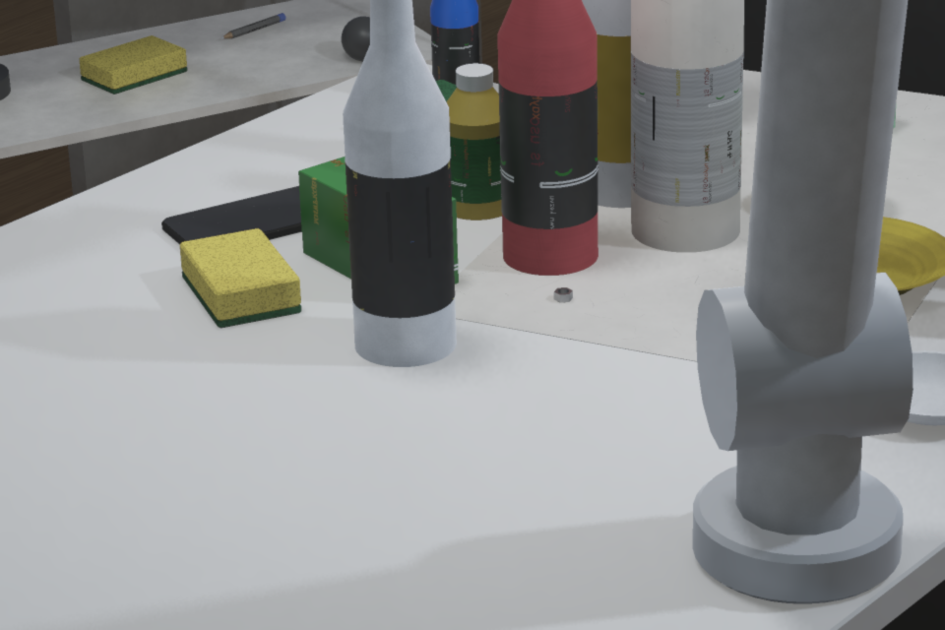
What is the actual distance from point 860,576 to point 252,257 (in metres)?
0.619

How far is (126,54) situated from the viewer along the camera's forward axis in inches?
130.84

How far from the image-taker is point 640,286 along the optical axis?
6.737ft

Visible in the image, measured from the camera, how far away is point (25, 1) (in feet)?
16.815

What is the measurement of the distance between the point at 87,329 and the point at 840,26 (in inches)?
30.20

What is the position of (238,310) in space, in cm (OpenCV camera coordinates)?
(-17.7, -0.3, 200.7)

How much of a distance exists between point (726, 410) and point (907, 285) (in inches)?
18.19

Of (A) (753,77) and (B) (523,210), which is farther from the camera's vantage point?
(A) (753,77)

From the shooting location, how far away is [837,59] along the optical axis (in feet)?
4.803

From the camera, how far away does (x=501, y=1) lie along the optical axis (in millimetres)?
5050

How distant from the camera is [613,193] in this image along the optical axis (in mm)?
2186

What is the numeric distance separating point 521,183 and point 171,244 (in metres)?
0.302

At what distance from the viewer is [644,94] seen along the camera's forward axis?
81.42 inches

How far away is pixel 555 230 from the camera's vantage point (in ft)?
6.757

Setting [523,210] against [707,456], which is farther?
[523,210]

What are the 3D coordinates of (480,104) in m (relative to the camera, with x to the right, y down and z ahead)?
(0.007, -0.170, 2.144)

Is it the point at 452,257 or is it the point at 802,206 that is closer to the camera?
the point at 802,206
